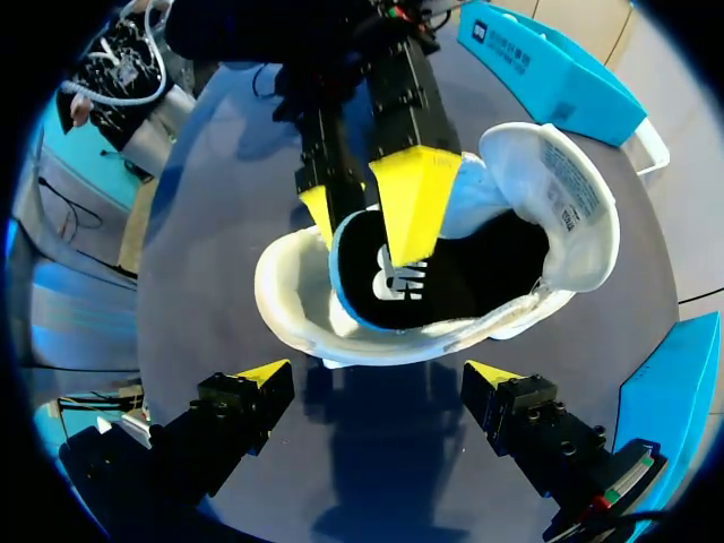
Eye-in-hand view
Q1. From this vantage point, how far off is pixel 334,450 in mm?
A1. About 172 millimeters

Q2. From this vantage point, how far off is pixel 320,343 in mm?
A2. About 98 millimeters

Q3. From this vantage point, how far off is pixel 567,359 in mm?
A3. About 181 millimeters

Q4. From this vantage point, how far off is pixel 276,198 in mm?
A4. About 230 millimeters

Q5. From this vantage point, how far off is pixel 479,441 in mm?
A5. About 169 millimeters

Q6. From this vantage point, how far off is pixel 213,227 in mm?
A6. About 226 millimeters

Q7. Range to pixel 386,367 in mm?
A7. About 190 millimeters

